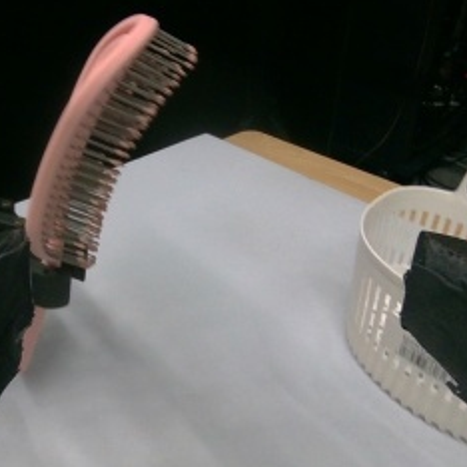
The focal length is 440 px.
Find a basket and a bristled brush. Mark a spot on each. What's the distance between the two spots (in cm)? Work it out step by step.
Basket: pixel (412, 210), depth ≈ 32.1 cm
Bristled brush: pixel (140, 62), depth ≈ 17.7 cm
Difference in the image plane ≈ 19.8 cm
Depth difference = 32.1 - 17.7 = 14.4 cm
Straight-line distance = √(difference in the image plane² + depth difference²) = √(19.8² + 14.4²) = 24.5 cm
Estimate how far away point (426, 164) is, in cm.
163.5
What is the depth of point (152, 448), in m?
0.271
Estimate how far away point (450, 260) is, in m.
0.078
